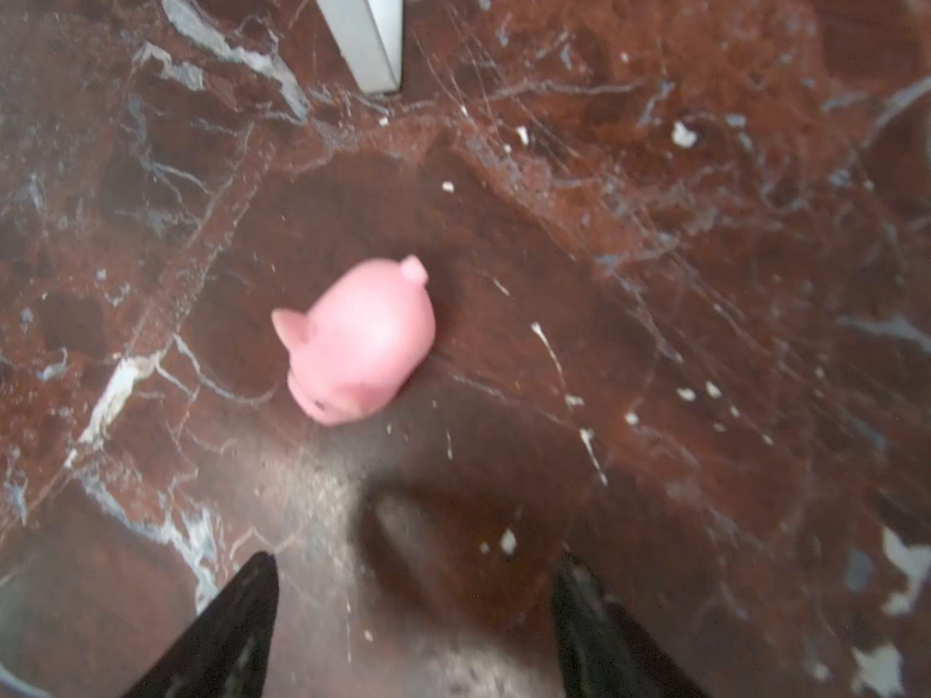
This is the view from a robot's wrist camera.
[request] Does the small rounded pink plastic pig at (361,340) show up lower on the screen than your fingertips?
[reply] no
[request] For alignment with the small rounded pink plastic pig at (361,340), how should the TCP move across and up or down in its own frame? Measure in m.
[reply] left 0.010m; up 0.042m
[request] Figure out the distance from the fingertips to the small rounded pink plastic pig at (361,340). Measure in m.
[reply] 0.052m
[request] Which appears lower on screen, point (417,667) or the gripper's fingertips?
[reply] point (417,667)
